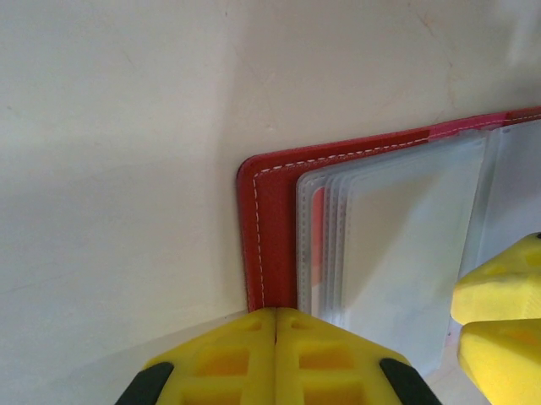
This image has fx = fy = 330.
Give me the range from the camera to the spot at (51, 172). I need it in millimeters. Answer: 57 mm.
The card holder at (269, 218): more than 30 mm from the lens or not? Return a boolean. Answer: True
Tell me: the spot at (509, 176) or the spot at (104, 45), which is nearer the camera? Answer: The closer one is the spot at (104, 45).
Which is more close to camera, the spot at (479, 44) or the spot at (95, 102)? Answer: Pretty sure it's the spot at (95, 102).
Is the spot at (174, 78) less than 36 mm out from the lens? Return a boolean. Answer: False
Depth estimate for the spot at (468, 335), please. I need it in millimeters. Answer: Approximately 90 mm.
